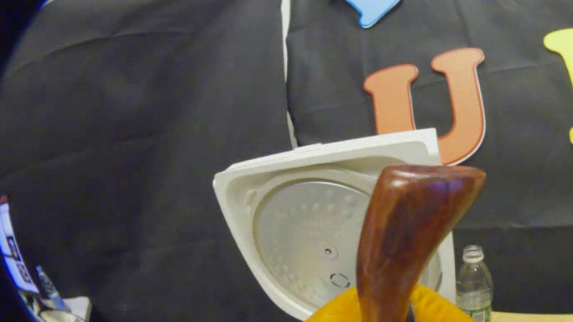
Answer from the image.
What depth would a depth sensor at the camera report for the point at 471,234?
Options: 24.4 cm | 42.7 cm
42.7 cm
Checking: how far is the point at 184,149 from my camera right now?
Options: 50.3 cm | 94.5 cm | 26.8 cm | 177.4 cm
94.5 cm
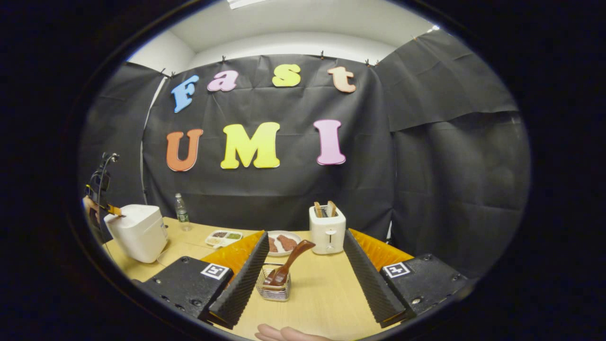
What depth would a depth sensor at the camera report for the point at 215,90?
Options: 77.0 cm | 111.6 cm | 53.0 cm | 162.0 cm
77.0 cm
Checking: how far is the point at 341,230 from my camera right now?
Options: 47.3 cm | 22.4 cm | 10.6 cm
47.3 cm
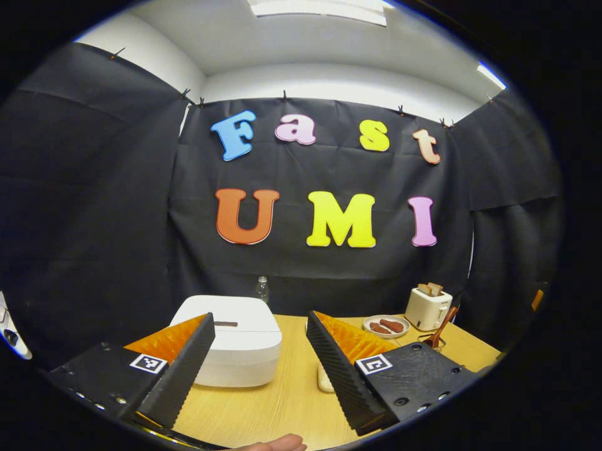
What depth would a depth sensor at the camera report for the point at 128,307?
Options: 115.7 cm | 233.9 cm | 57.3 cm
57.3 cm
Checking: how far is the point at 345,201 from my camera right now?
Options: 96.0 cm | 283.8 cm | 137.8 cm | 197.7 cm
96.0 cm
